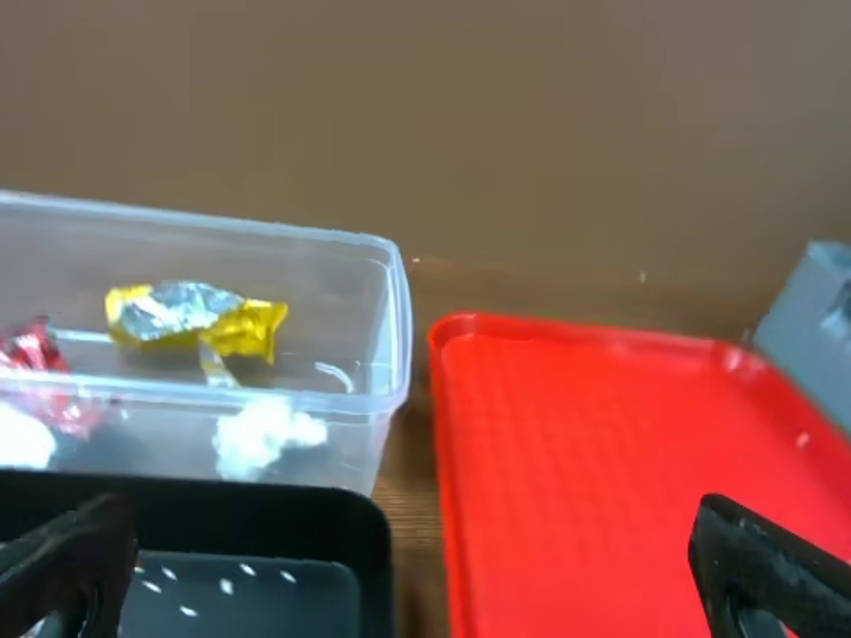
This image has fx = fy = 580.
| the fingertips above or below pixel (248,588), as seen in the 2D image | Above. |
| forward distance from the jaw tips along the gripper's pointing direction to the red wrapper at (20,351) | 8.7 inches. |
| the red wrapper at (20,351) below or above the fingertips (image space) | Above. |
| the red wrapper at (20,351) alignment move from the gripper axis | Left 9.2 inches; down 3.6 inches. |
